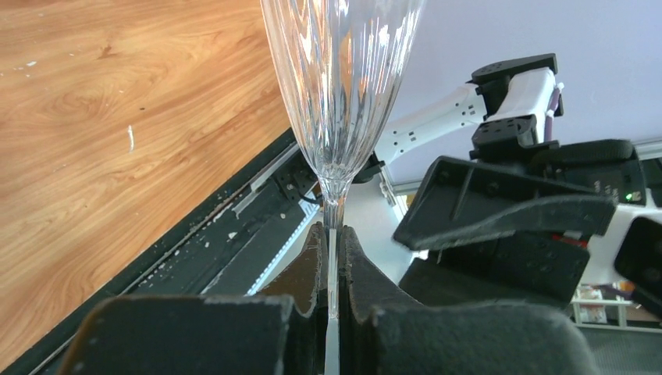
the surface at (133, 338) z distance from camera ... 0.031 metres
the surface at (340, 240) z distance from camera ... 0.120 metres
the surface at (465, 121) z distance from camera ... 0.537 metres
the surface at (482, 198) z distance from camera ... 0.199 metres
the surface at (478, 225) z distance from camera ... 0.175 metres
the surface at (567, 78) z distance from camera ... 0.674 metres
